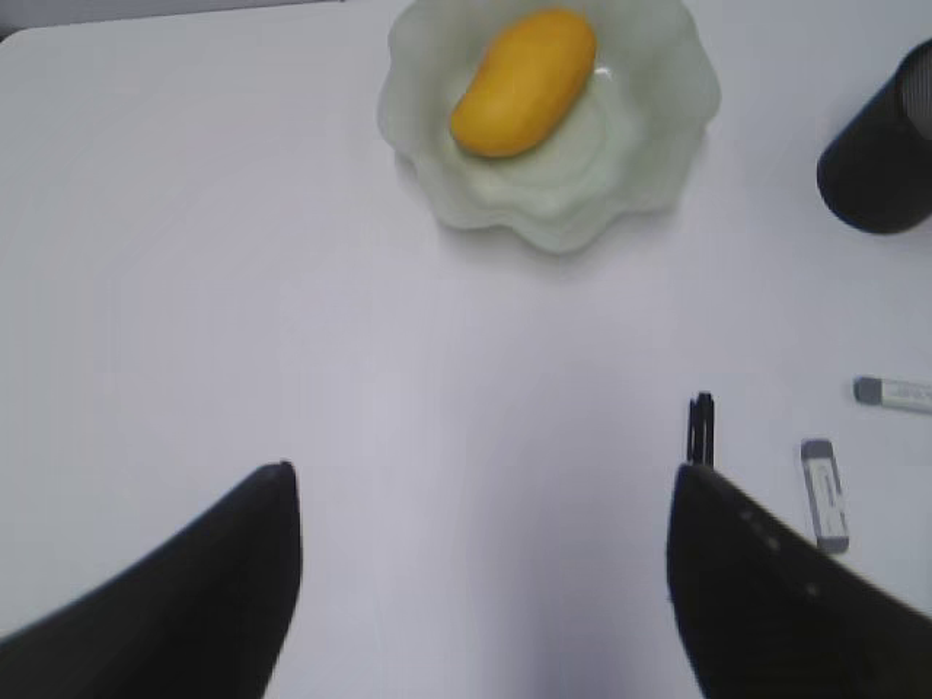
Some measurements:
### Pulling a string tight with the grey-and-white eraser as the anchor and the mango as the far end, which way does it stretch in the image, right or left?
left

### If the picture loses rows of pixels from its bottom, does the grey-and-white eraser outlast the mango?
no

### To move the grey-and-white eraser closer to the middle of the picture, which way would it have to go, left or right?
left

